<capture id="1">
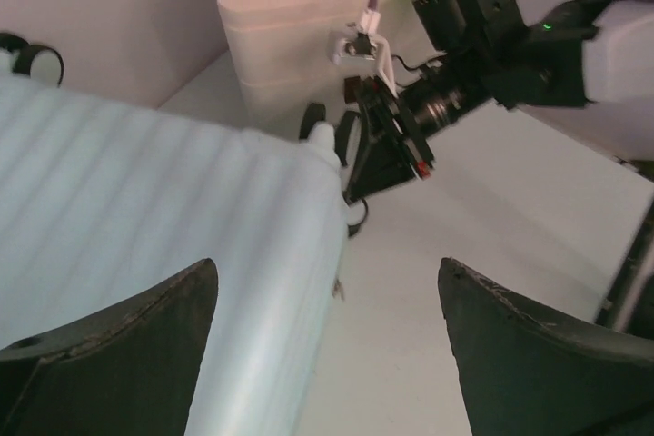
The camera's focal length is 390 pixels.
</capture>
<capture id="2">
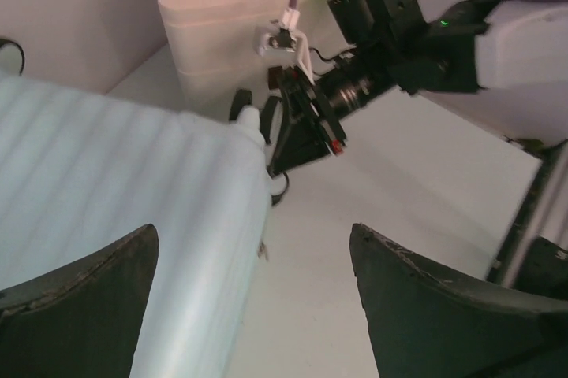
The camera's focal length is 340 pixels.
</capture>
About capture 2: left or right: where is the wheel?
left

